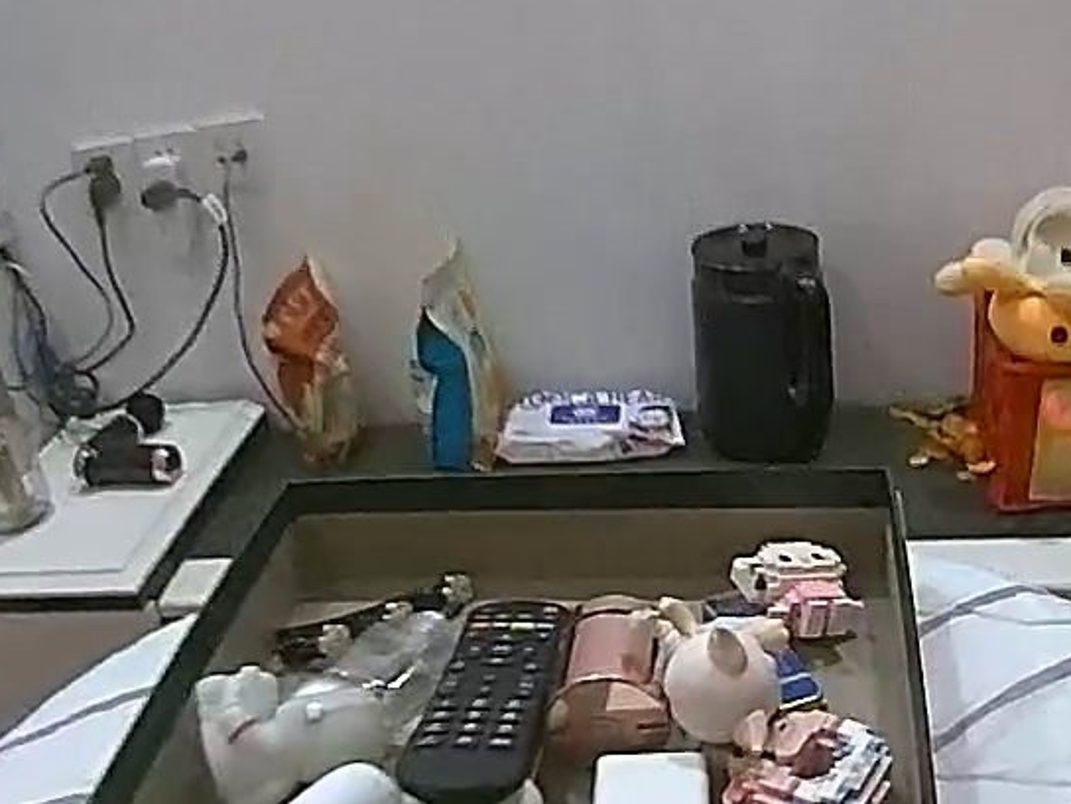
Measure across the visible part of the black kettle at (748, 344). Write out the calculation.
Actual size ≈ 14.2 cm
Opposite edges: (694, 346), (834, 341)
Size in pixels = √((834 − 694)² + (346 − 341)²) = 140 px
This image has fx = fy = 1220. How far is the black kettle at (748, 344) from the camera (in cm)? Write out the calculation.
Distance from the camera = focal length × actual size ÷ size in pixels = 1220 × 14.2 ÷ 140 = 123.7 cm
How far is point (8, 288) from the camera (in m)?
1.33
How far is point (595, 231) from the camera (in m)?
1.28
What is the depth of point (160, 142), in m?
1.25
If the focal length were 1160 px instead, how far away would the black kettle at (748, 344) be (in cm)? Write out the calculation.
Distance from the camera = focal length × actual size ÷ size in pixels = 1160 × 14.2 ÷ 140 = 117.7 cm
